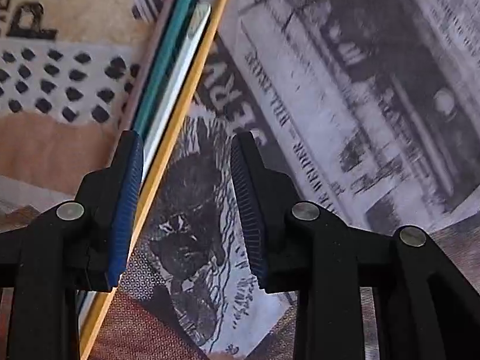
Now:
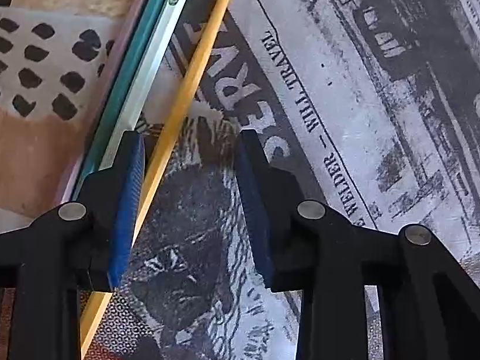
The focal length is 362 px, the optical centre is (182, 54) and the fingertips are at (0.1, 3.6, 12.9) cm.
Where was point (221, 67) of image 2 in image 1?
[214, 79]
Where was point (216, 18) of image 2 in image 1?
[207, 40]
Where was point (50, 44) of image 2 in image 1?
[88, 68]
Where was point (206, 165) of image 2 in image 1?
[203, 152]
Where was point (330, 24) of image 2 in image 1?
[299, 41]
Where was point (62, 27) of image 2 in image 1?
[96, 54]
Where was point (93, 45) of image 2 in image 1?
[120, 68]
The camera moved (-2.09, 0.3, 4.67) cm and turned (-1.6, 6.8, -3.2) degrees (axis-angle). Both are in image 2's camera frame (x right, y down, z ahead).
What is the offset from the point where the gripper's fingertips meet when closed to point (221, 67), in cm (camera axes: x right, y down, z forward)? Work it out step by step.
Match in image 1: (214, 79)
Lens distortion: small
Corrected for the turn = (214, 79) rotated by (1.6, -6.8, 3.2) degrees = (170, 69)
Disparity in x = 170 - 221 = -51 px
Pixels from centre = 170 - 182 = -12 px
Depth = (focal length · move right - pixels from centre · move ahead) / disparity = (362 · (-2.09) - (-12) · 4.67) / (-51) = (-756.58 - (-56.04)) / (-51) = -700.54 / (-51) = 13.7 cm
Right of the camera = (x - centre x) · depth / focal length = (221 - 182) · 13.7 / 362 = 1.5 cm
Down from the camera = (y - centre y) · depth / focal length = (67 - 54) · 13.7 / 362 = 0.5 cm
Offset = (right, down, depth) - fingertips = (1.5, 0.5, 13.7) - (0.1, 3.6, 12.9) = (1.4, -3.1, 0.8) cm
Between the fingers? no
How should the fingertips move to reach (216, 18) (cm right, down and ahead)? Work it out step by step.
Match in image 1: (207, 40)
Lens distortion: small
Corrected for the turn = (207, 40) rotated by (1.6, -6.8, 3.2) degrees = (165, 30)
Disparity in x = 165 - 216 = -51 px
Pixels from centre = 165 - 182 = -17 px
Depth = (focal length · move right - pixels from centre · move ahead) / disparity = (362 · (-2.09) - (-17) · 4.67) / (-51) = (-756.58 - (-79.39)) / (-51) = -677.19 / (-51) = 13.3 cm
Right of the camera = (x - centre x) · depth / focal length = (216 - 182) · 13.3 / 362 = 1.2 cm
Down from the camera = (y - centre y) · depth / focal length = (18 - 54) · 13.3 / 362 = -1.3 cm
Offset = (right, down, depth) - fingertips = (1.2, -1.3, 13.3) - (0.1, 3.6, 12.9) = (1.1, -4.9, 0.4) cm
Between the fingers? no
